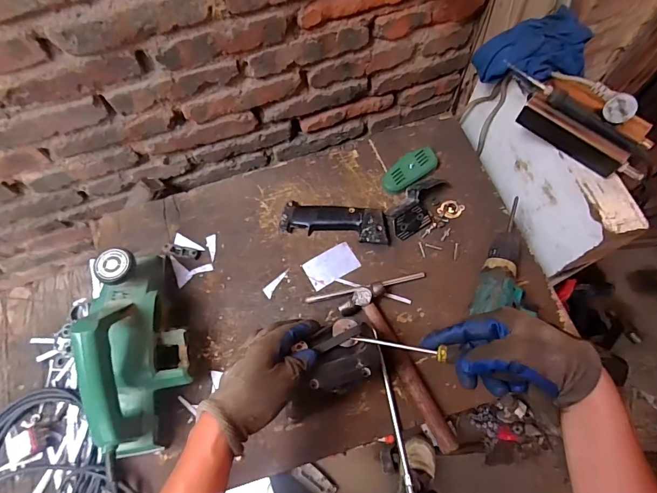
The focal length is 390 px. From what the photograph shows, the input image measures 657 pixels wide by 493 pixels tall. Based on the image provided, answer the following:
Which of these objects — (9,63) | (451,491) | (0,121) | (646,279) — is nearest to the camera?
(9,63)

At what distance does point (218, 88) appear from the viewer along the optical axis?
722 mm

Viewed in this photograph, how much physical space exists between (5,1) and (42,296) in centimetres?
42.9

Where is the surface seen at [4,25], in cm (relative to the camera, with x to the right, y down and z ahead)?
(-42.9, -29.2, 51.5)

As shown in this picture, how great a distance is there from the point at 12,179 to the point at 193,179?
0.34 metres

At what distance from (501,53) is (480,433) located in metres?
1.12

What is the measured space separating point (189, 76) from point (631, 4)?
754mm

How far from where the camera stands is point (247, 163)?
926mm

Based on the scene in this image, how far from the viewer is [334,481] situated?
1.21 meters

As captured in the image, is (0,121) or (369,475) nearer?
(0,121)

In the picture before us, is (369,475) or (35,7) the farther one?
(369,475)

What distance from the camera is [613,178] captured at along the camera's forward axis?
526mm

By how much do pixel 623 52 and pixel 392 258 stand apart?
61.4cm

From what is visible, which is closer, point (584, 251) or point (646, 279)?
point (584, 251)

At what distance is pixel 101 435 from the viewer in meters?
0.46

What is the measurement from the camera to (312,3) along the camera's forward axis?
2.096 feet

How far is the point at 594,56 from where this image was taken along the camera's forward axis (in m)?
0.74

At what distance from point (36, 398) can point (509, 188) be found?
2.707ft

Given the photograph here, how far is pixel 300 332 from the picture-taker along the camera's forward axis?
1.437 ft

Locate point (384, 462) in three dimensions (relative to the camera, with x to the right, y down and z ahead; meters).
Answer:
(0.173, 0.668, 1.203)

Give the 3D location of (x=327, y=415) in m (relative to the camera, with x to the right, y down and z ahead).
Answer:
(-0.001, 0.236, 0.542)

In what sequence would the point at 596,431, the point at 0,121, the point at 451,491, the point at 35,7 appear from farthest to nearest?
the point at 451,491, the point at 0,121, the point at 35,7, the point at 596,431

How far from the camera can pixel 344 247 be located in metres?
0.63
